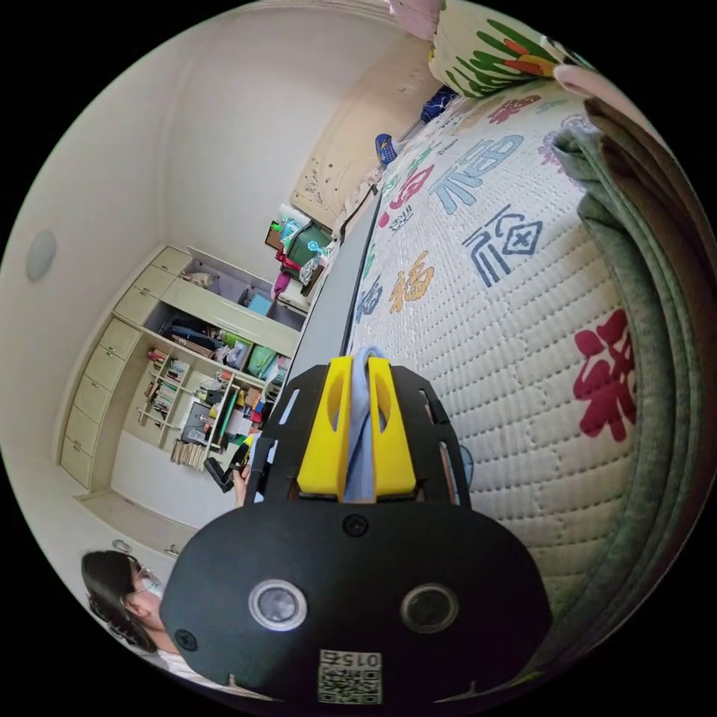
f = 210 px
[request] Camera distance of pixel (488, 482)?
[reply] ~9 cm
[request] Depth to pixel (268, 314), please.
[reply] ~328 cm
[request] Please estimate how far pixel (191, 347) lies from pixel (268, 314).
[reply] ~134 cm
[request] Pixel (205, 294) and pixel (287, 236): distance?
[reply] ~173 cm
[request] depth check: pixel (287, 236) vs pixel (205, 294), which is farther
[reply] pixel (205, 294)
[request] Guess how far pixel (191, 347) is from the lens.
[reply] ~253 cm
